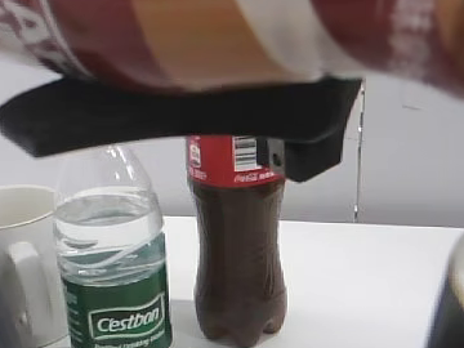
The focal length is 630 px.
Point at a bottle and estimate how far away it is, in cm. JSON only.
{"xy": [108, 213], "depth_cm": 33.0}
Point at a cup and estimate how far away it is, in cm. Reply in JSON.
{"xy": [3, 213], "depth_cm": 43.8}
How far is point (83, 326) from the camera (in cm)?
34.9
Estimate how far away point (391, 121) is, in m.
0.586
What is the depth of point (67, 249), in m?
0.335
